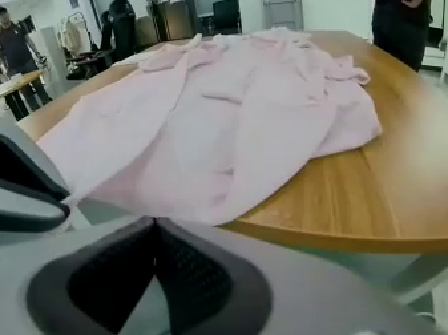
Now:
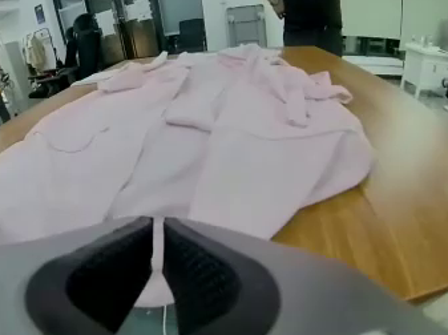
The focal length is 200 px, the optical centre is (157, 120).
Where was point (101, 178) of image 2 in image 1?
[150, 136]
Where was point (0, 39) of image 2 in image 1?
[36, 24]
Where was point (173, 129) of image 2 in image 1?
[208, 101]
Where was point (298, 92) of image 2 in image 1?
[319, 72]
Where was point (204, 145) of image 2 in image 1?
[235, 116]
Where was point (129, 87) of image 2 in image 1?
[167, 66]
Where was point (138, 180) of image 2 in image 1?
[180, 137]
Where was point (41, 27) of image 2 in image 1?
[75, 11]
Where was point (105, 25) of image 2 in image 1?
[138, 8]
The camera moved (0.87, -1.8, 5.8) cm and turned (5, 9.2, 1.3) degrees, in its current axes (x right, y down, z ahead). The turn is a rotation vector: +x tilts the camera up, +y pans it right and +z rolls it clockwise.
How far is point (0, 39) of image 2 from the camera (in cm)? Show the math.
In image 1: (36, 24)
Lens distortion: too large to triangulate
Depth ≈ 509.9 cm
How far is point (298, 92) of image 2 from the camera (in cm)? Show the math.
In image 1: (319, 72)
Lens distortion: too large to triangulate
Depth ≈ 28.9 cm
